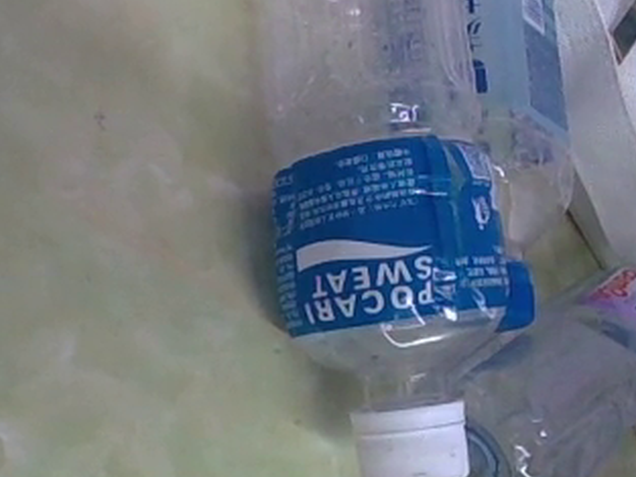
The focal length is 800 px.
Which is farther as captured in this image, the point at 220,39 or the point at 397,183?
the point at 220,39

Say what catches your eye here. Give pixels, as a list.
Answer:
- clear Pocari Sweat bottle (383, 236)

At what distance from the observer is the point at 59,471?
0.593 ft

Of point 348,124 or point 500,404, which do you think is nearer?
point 348,124

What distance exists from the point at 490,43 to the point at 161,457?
6.55 inches

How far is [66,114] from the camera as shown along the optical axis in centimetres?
20.0

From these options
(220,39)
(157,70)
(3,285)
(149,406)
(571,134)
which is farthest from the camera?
(571,134)

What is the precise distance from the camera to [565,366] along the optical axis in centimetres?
25.5

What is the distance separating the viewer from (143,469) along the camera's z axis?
0.642 feet

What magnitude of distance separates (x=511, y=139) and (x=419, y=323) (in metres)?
0.084

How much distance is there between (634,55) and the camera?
0.321 m

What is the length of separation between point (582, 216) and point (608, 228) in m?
0.027

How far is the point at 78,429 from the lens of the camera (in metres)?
0.186

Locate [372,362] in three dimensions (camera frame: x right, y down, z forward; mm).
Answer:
(14, 32, 213)

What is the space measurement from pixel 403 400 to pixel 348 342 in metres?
0.024

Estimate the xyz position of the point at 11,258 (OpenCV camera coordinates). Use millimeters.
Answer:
(-70, 5, 182)

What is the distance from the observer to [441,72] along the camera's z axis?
8.57 inches

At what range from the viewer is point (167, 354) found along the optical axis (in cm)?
20.8
